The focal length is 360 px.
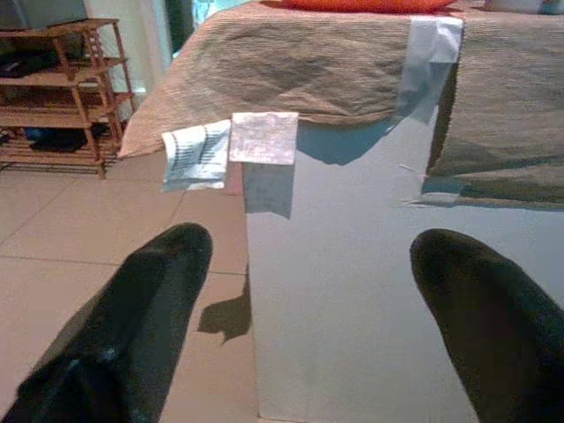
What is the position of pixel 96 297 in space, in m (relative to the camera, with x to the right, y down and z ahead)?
(-0.035, 0.016, 0.067)

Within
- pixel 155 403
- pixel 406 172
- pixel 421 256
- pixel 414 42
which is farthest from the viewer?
pixel 406 172

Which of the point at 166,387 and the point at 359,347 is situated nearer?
the point at 166,387

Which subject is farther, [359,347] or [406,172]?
[359,347]

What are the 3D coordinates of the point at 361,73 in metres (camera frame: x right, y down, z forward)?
(0.069, -0.126, 0.333)

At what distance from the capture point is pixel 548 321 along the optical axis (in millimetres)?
62

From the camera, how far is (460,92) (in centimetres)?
33.4

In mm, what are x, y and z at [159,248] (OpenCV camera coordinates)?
(-29, 9, 83)

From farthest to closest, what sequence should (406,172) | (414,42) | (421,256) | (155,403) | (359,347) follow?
(359,347) → (406,172) → (414,42) → (421,256) → (155,403)

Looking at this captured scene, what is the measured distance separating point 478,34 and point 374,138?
0.131 m

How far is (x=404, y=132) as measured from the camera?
388mm

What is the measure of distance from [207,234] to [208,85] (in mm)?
273

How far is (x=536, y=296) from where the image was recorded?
0.068m

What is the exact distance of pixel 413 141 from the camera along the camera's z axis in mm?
393

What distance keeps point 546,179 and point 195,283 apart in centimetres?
42.7

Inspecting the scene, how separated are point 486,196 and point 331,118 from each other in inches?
8.30

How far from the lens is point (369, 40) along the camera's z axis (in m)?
0.319

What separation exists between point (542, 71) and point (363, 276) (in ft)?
1.038

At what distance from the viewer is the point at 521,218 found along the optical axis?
43.4 cm

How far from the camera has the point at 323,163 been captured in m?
0.418

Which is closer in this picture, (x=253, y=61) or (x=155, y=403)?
(x=155, y=403)

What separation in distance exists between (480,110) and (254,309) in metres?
0.426

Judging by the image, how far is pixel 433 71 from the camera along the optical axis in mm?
335
